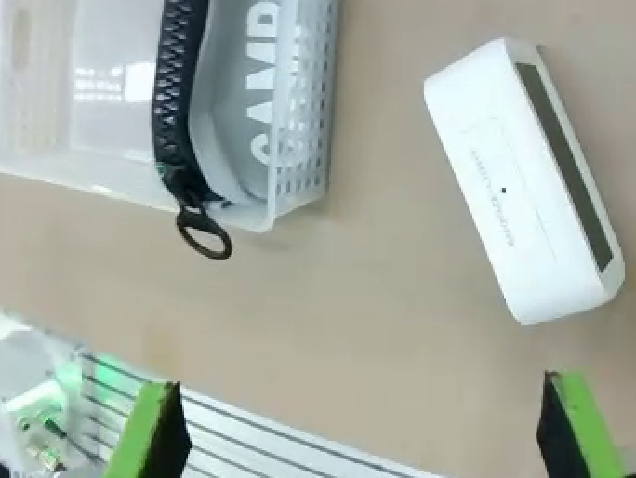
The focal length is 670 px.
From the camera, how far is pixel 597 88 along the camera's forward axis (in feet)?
1.103

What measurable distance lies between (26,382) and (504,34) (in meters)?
0.737

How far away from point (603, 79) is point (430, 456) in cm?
26.2

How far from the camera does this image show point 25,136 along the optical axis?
52.6 centimetres

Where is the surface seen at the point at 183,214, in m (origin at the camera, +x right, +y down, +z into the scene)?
(-0.081, -0.014, 0.400)

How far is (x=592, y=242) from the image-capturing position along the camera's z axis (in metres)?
0.299

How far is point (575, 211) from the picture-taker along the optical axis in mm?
292

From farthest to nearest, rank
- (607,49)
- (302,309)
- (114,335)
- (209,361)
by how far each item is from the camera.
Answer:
(114,335) > (209,361) > (302,309) > (607,49)

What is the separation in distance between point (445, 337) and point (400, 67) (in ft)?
0.551

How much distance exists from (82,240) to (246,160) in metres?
0.258

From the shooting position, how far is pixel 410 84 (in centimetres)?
39.5

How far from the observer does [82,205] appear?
570 mm

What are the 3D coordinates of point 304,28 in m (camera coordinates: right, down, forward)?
(-0.008, -0.122, 0.380)

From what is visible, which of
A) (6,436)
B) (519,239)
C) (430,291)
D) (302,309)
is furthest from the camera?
(6,436)

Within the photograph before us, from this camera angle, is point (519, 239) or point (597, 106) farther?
point (597, 106)

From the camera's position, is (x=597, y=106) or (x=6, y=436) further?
(x=6, y=436)

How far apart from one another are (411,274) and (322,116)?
0.113 metres

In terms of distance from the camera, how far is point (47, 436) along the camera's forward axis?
82.0 centimetres

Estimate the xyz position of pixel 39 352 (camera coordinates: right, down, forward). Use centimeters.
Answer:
(-37.2, 15.7, 84.6)

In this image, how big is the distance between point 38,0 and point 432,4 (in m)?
0.333

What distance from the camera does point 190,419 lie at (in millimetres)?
736

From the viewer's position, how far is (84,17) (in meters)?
0.532

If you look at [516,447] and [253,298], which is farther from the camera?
[253,298]
